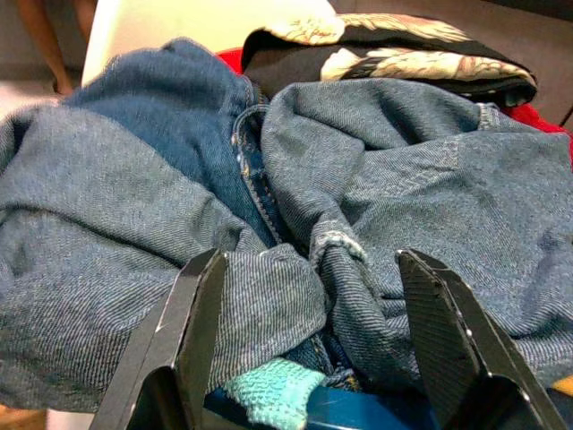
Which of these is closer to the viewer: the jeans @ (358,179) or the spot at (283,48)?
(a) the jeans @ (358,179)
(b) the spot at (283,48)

a

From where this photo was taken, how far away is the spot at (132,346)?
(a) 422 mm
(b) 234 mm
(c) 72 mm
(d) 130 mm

c

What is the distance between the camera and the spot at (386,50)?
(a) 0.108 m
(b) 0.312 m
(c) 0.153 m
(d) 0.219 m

d

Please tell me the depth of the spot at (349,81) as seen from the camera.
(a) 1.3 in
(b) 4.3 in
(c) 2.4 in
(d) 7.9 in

d

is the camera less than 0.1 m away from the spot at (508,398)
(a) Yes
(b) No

a

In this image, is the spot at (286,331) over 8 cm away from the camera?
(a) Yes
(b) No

a

